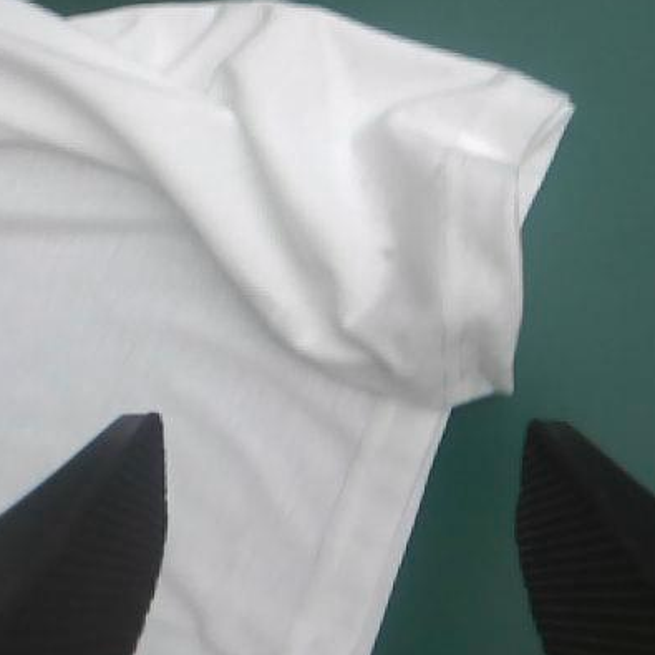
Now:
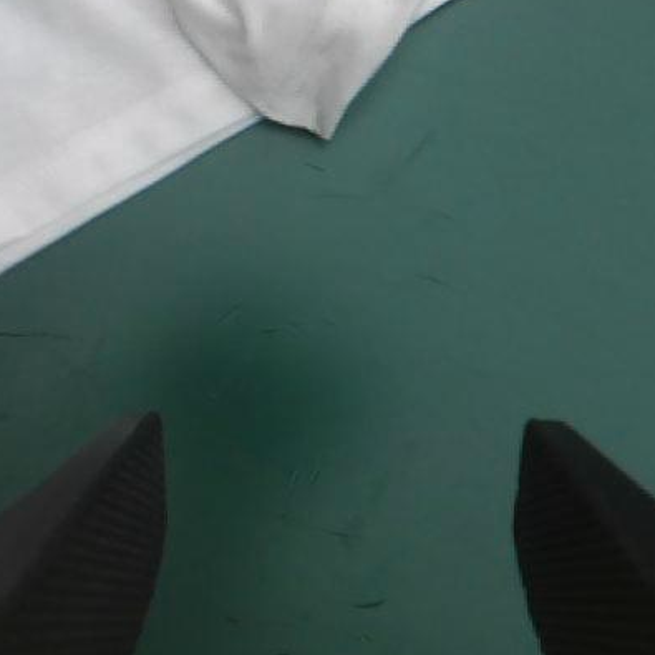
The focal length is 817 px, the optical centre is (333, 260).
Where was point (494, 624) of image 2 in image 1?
out of view
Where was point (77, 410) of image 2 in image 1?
out of view
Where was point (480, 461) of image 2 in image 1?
out of view
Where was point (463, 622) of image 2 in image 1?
out of view
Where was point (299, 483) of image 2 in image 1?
out of view
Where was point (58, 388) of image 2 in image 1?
out of view
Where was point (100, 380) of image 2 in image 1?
out of view
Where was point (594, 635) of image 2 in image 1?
on the gripper
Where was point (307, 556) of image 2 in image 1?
out of view
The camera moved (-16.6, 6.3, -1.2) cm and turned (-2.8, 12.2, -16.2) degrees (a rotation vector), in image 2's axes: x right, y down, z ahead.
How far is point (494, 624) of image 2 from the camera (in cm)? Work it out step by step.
Same point in image 1: out of view, so can't triangulate
Estimated depth ≈ 26.7 cm
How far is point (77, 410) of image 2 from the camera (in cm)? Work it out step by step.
Same point in image 1: out of view, so can't triangulate
Estimated depth ≈ 25.6 cm
